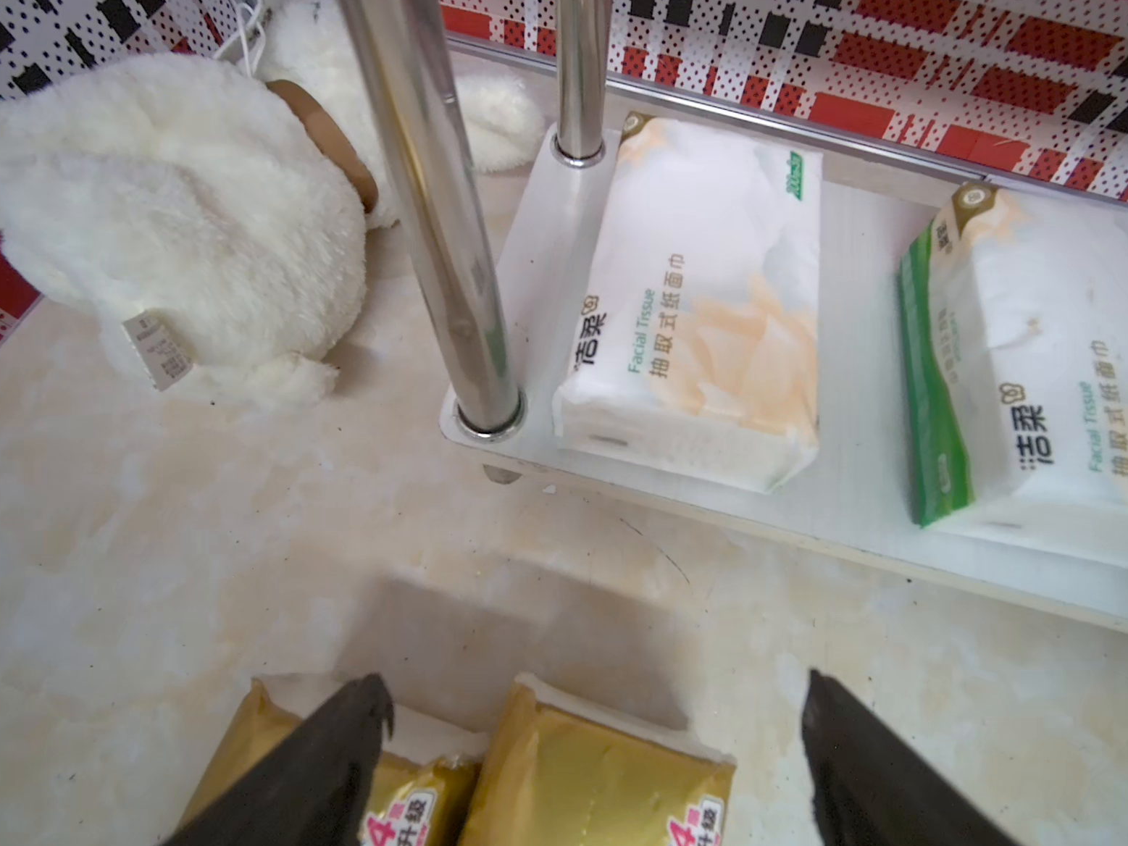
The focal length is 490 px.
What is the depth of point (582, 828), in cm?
14.8
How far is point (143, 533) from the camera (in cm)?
24.5
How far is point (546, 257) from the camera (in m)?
0.246
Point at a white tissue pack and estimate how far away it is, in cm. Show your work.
Location: (689, 388)
Endpoints: (590, 276), (816, 329)
Size in pixels = √((816 - 590)² + (329 - 276)²) = 232 px
True size ≈ 8.2 cm
Depth = focal length · true size / size in pixels = 490 · 8.2 / 232 = 17.3 cm
